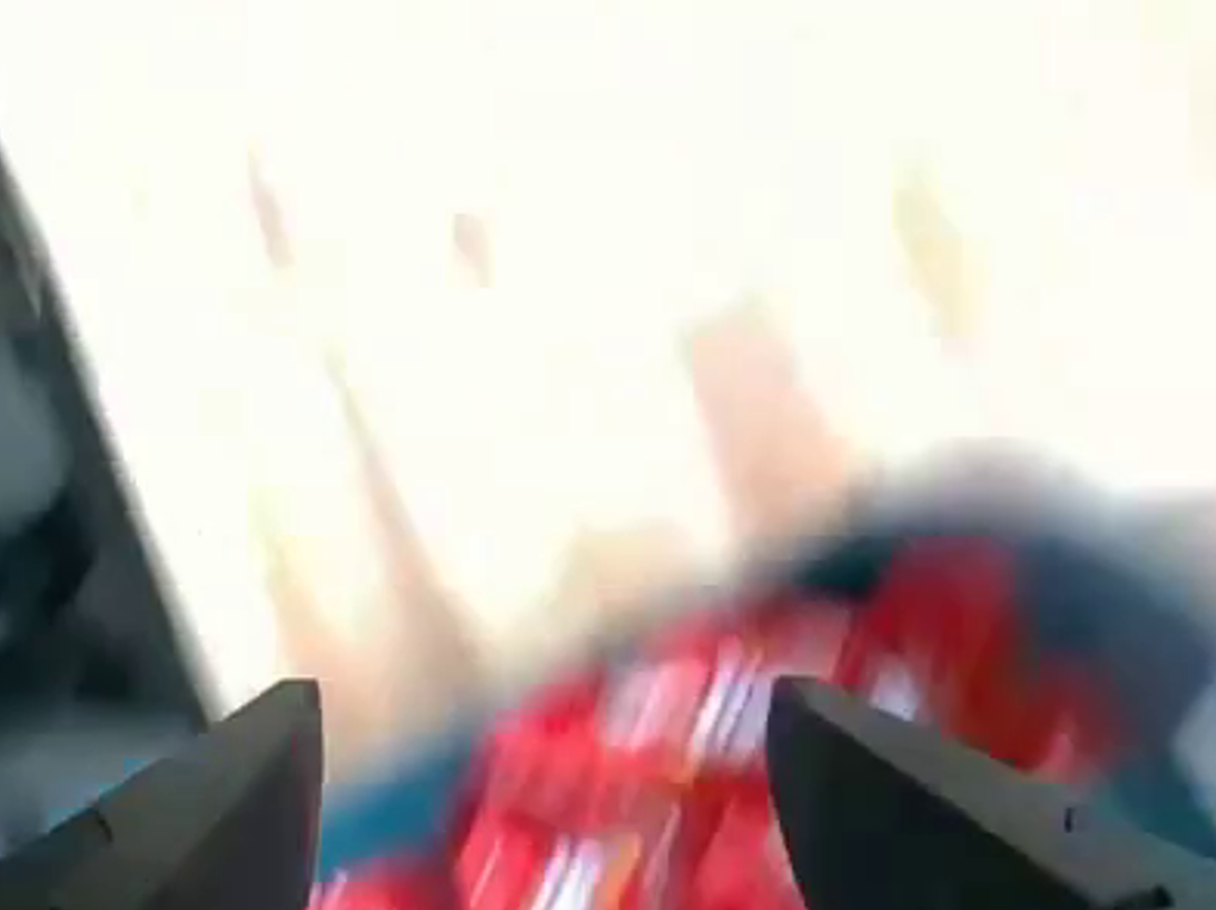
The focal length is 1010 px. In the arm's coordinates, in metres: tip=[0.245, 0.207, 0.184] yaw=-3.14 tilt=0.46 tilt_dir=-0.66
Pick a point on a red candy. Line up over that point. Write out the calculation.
Red candy: at (632, 889)
Spot straight below the gripper: (745, 562)
Gap right in the image: about -0.023 m
Gap up in the image: about -0.086 m
Image right, in the arm's axes = (cos(yaw), sin(yaw)) = (cos(-3.14), sin(-3.14)) = (-1.000, -0.002)
Image up, in the arm's axes = (-sin(yaw), cos(yaw)) = (0.002, -1.000)
Move = gap right * image right + gap up * image up = -0.023 * (-1.000, -0.002) + (-0.086) * (0.002, -1.000) = (0.023, 0.086) m
Goal = tip + move = (0.245, 0.207) + (0.023, 0.086) = (0.268, 0.293) m
Distance to move = sqrt(0.023^2 + 0.086^2) = 0.089 m
Lined up to begin with (within 0.02 m)? 0.089 >= 0.02, so no
